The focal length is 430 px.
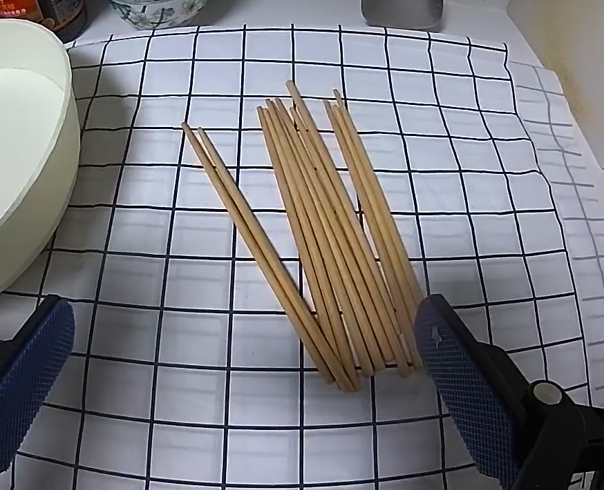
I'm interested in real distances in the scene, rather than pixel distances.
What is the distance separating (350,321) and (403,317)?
0.125 feet

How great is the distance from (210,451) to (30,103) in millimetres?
322

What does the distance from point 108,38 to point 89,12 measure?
3.45 inches

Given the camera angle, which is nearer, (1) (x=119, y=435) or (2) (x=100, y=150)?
(1) (x=119, y=435)

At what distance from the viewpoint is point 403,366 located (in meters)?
0.275

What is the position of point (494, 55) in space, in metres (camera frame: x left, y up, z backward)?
(-0.213, 0.193, -0.391)

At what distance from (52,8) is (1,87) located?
101 mm

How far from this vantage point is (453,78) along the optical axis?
390mm

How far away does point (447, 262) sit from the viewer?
1.036 feet

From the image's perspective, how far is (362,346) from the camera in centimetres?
27.9

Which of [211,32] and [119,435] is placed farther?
[211,32]

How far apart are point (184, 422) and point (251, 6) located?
1.393ft

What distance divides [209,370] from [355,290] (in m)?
0.112

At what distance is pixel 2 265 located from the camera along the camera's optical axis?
22.6cm

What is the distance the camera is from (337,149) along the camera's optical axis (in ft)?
1.141

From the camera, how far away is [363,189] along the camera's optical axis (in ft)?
1.084

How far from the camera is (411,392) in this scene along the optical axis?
10.66 inches

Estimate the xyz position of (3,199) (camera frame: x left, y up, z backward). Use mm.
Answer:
(228, 30, -269)

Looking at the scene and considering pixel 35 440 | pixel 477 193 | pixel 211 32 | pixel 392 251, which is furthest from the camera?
pixel 211 32

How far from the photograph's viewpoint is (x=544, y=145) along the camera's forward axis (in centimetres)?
37.8

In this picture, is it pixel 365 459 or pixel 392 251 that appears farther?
pixel 392 251

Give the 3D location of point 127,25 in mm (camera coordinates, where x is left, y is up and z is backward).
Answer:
(189, 241, -396)

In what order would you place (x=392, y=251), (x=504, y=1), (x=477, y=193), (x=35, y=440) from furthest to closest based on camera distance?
(x=504, y=1) → (x=477, y=193) → (x=392, y=251) → (x=35, y=440)
